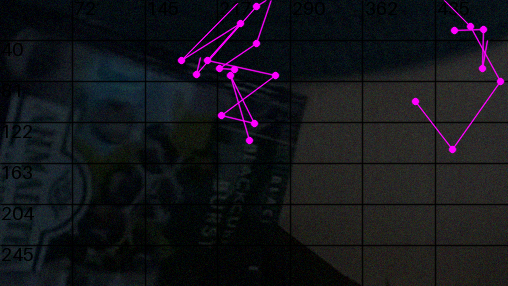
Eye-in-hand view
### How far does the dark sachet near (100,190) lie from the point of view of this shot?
86 millimetres

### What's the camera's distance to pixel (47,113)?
81 millimetres

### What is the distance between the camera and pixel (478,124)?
127 millimetres

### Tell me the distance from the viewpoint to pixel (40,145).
80 millimetres

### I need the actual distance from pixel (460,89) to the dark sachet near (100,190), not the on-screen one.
98 millimetres

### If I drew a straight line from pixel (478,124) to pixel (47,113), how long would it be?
110 millimetres

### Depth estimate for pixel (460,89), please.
126 millimetres

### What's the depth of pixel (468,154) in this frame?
126 millimetres

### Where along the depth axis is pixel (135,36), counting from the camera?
106 millimetres

